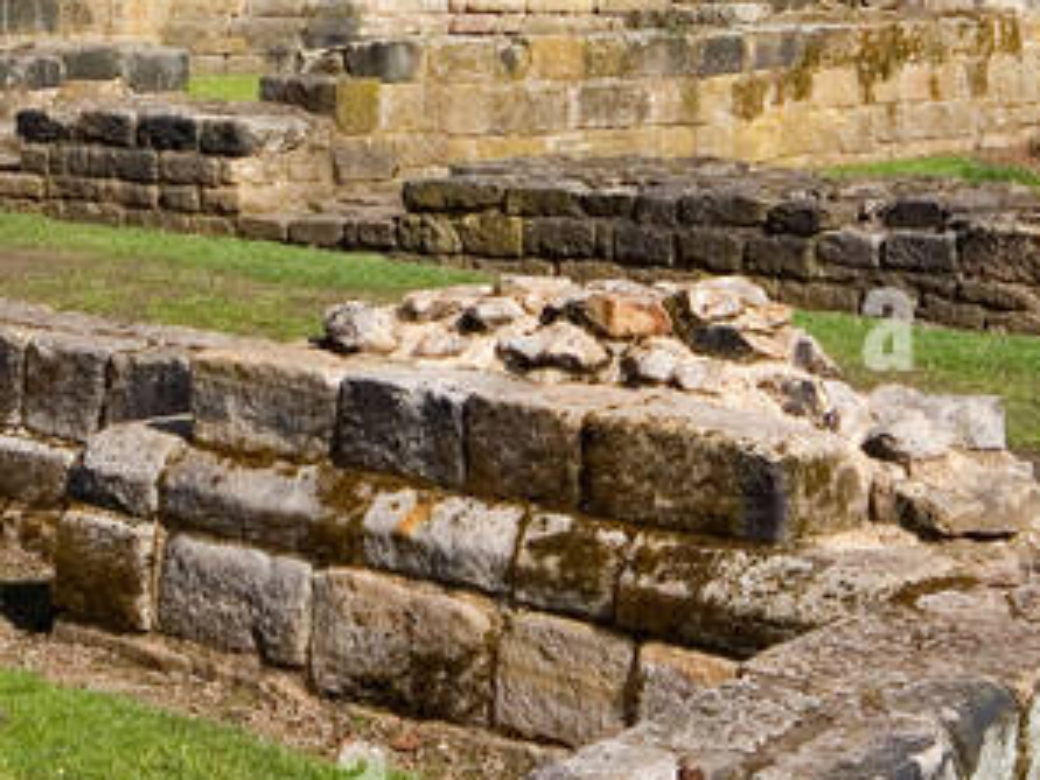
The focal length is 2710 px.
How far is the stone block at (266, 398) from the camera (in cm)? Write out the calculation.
Endpoints: (191, 405), (335, 405)
True size ≈ 34.5 cm
Size in pixels = 335 - 191 = 144 px
Distance = focal length × true size / size in pixels = 2710 × 34.5 / 144 = 649.3 cm
